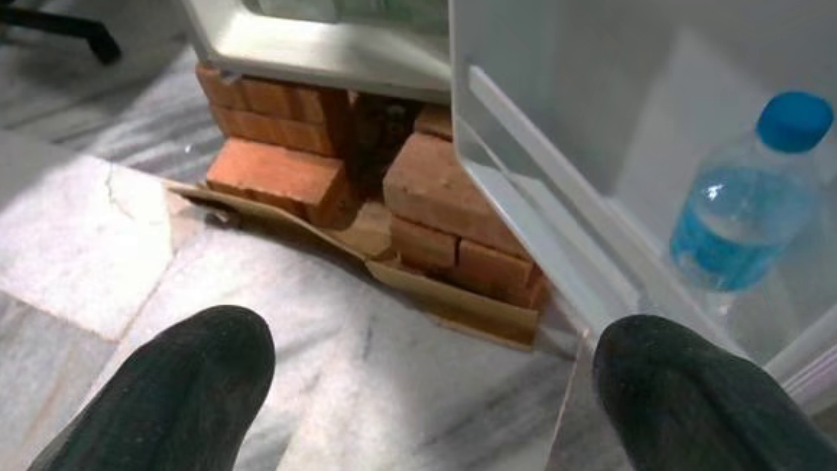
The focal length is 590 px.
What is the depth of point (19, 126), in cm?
112.1
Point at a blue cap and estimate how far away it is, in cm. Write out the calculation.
Pixel: (795, 123)
Edges: (768, 105), (822, 139)
Apparent size = √((822 − 768)² + (139 − 105)²) = 64 px
True size ≈ 3.0 cm
Distance from the camera = focal length × true size / apparent size = 590 × 3.0 / 64 = 27.7 cm
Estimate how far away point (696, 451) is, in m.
0.072
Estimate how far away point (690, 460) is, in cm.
7.3
